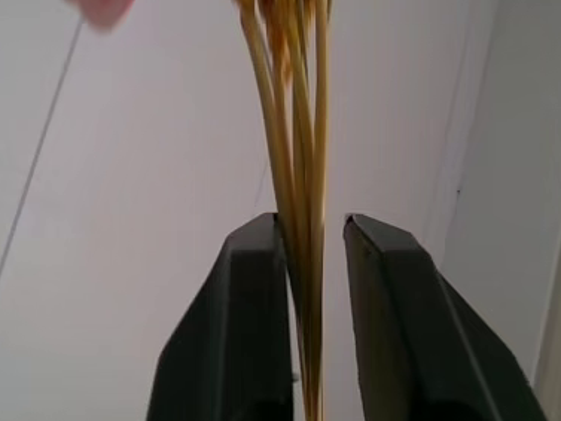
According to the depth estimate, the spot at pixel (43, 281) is 62.5 centimetres from the camera.
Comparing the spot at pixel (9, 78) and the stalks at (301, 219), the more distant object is the spot at pixel (9, 78).
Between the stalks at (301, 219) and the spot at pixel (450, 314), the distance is 3.0 centimetres.
